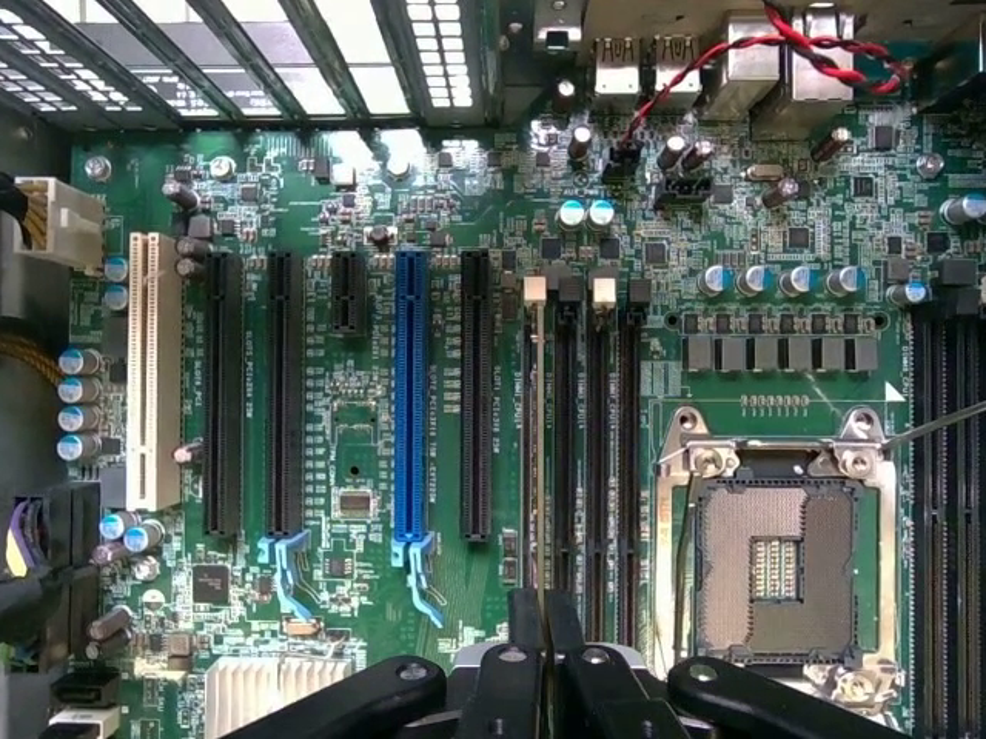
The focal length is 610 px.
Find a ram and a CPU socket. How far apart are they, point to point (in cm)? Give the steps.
Ram: at (535, 431), depth ≈ 19.4 cm
CPU socket: at (775, 561), depth ≈ 19.2 cm
Gap in the image plane ≈ 8.7 cm
Depth gap = 19.4 − 19.2 = 0.2 cm
Total distance = √(gap in the image plane² + depth gap²) = √(8.7² + 0.2²) = 8.7 cm
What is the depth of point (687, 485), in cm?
19.1
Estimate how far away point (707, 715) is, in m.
0.09
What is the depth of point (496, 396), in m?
0.20
